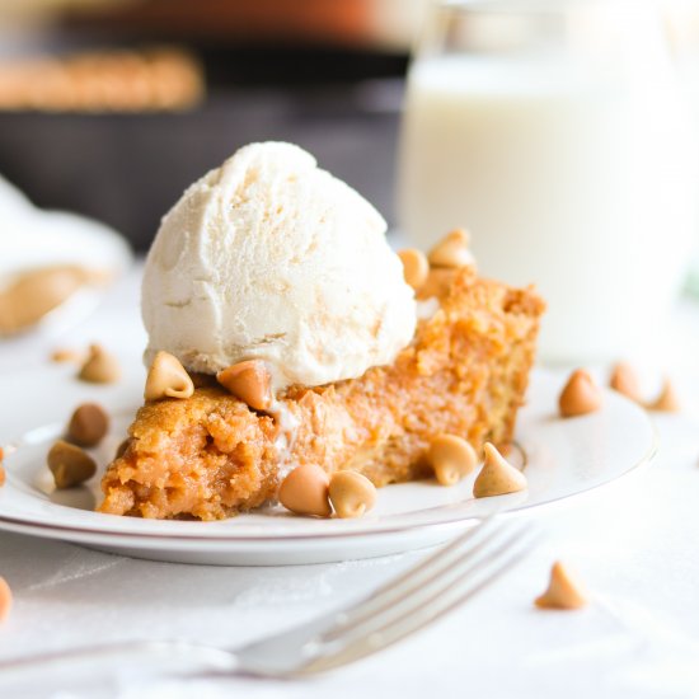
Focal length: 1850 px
Operator: Which object has the greater depth, the point at (x=517, y=14) or the scoop of vanilla ice cream?
Robot: the point at (x=517, y=14)
Operator: Is the butterscotch chip @ (x=248, y=383) nearer the camera than the point at (x=571, y=352), or is it the reverse?
Robot: the butterscotch chip @ (x=248, y=383)
Operator: need distance the butterscotch chip @ (x=248, y=383) to the scoop of vanilla ice cream @ (x=275, y=272)
In millimetres, please. Roughly is fine.
Robot: 26 millimeters
